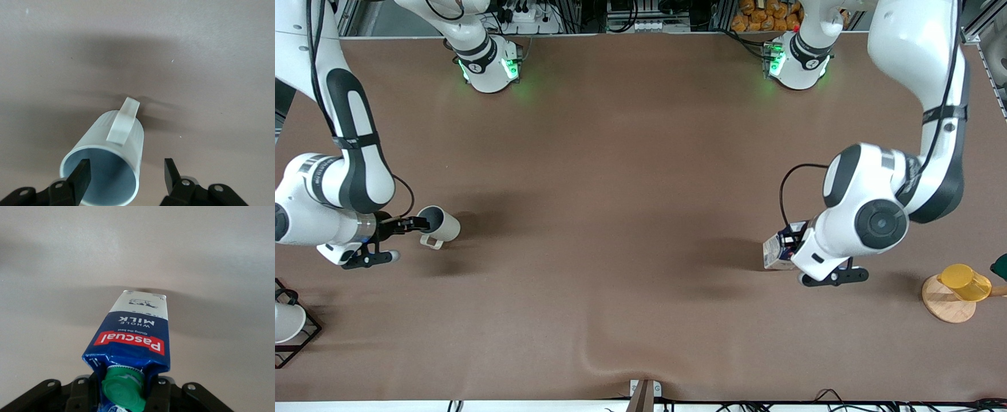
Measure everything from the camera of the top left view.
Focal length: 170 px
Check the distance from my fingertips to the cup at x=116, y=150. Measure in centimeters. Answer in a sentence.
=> From the end effector fingertips to the cup at x=116, y=150 it is 3.3 centimeters.
